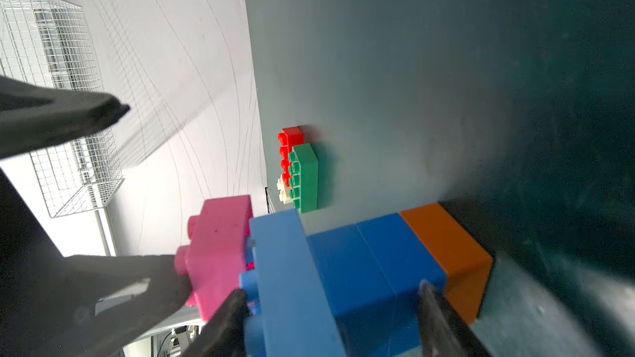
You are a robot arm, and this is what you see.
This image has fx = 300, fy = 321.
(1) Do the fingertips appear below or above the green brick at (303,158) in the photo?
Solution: below
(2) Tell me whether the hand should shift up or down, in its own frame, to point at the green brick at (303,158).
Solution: down
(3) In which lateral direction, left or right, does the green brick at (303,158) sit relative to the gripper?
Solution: left
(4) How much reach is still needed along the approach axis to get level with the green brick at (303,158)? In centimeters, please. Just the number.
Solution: 18.3
